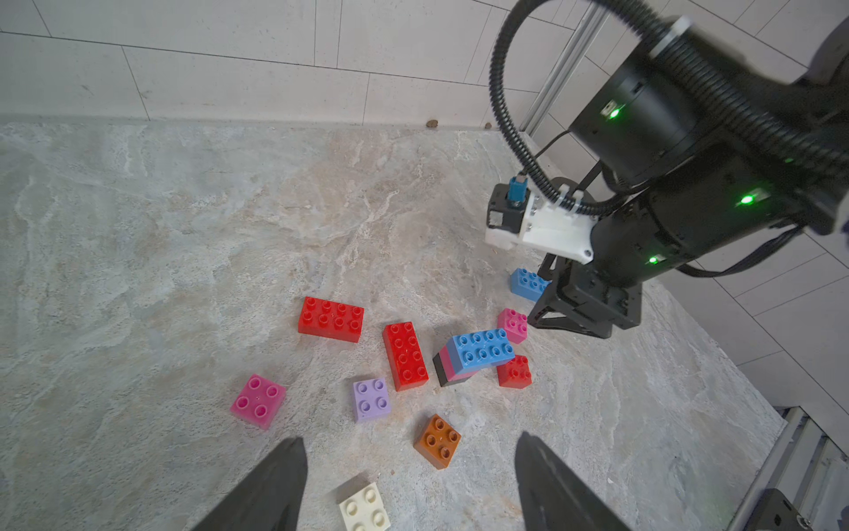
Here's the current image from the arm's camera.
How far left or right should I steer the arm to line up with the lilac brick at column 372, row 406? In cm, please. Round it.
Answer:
4 cm to the left
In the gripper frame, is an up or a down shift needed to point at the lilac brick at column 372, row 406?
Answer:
down
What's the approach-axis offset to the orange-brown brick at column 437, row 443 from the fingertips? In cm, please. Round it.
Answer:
11 cm
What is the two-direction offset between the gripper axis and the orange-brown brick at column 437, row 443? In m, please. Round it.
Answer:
0.02 m to the right, 0.16 m down
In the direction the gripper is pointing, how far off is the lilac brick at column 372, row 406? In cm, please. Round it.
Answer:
13 cm
